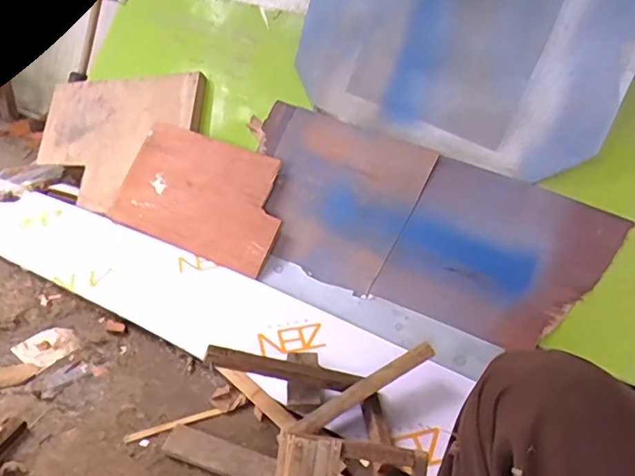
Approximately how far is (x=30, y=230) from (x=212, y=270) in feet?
1.690

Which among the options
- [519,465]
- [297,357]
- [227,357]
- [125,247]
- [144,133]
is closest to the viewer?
[519,465]

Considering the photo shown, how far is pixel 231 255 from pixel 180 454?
0.518 meters

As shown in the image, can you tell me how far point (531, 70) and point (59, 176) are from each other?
1401 mm

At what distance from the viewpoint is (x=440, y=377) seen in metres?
1.072

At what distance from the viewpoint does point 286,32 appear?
138.0cm

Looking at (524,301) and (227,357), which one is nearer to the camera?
(227,357)

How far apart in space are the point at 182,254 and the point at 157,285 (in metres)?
0.102

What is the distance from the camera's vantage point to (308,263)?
1269 millimetres

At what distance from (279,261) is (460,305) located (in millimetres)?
436

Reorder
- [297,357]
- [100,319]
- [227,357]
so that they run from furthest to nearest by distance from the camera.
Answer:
1. [100,319]
2. [297,357]
3. [227,357]

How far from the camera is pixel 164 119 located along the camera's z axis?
148.2 centimetres

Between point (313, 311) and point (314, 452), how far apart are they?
45.1 cm

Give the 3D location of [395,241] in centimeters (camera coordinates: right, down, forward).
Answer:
(18.1, 0.9, 123.1)

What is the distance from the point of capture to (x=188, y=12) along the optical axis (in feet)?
4.924

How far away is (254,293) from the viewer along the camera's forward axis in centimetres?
123.6

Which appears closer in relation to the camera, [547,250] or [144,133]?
[547,250]

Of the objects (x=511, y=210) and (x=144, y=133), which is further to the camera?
(x=144, y=133)

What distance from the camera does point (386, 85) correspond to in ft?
3.994

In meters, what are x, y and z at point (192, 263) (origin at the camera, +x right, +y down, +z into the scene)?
(-0.306, 0.062, 1.288)

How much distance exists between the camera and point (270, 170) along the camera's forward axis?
1.291m

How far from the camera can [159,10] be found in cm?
152.0

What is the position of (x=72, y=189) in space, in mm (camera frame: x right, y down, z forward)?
(-744, -148, 1603)
